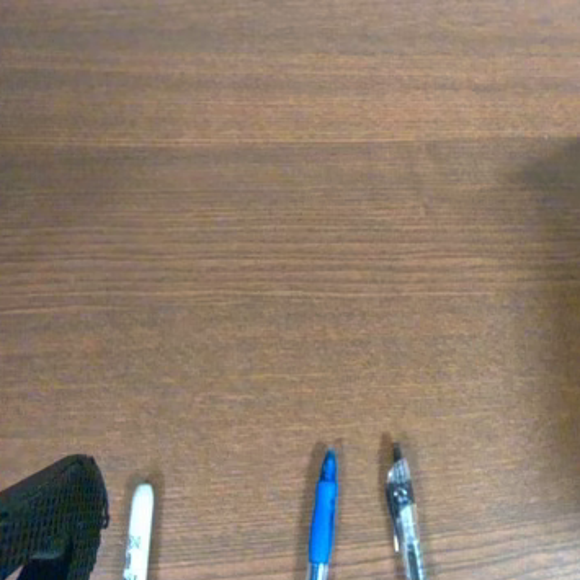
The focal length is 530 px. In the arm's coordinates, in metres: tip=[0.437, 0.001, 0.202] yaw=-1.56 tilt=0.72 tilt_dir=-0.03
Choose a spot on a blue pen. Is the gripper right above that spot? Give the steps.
Blue pen: pixel (322, 528)
Going straight down, the gripper lands at: (354, 452)
Error right in the image ≈ -0.016 m
Error up in the image ≈ -0.039 m
Image right, in the arm's axes = (cos(yaw), sin(yaw)) = (cos(-1.56), sin(-1.56)) = (0.011, -1.000)
Image up, in the arm's axes = (-sin(yaw), cos(yaw)) = (1.000, 0.011)
Move = error right × image right + error up × image up = -0.016 × (0.011, -1.000) + (-0.039) × (1.000, 0.011) = (-0.039, 0.016) m
Target = tip + move = (0.437, 0.001) + (-0.039, 0.016) = (0.398, 0.017) m
Distance to move = √((-0.039)² + 0.016²) = 0.042 m
Lined up (within 0.02 m)? 0.042 ≥ 0.02, so no
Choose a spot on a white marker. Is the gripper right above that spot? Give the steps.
White marker: pixel (141, 523)
Going straight down, the gripper lands at: (354, 452)
Error right in the image ≈ -0.111 m
Error up in the image ≈ -0.037 m
Image right, in the arm's axes = (cos(yaw), sin(yaw)) = (cos(-1.56), sin(-1.56)) = (0.011, -1.000)
Image up, in the arm's axes = (-sin(yaw), cos(yaw)) = (1.000, 0.011)
Move = error right × image right + error up × image up = -0.111 × (0.011, -1.000) + (-0.037) × (1.000, 0.011) = (-0.038, 0.111) m
Target = tip + move = (0.437, 0.001) + (-0.038, 0.111) = (0.399, 0.112) m
Distance to move = √((-0.038)² + 0.111²) = 0.117 m
Lined up (within 0.02 m)? 0.117 ≥ 0.02, so no
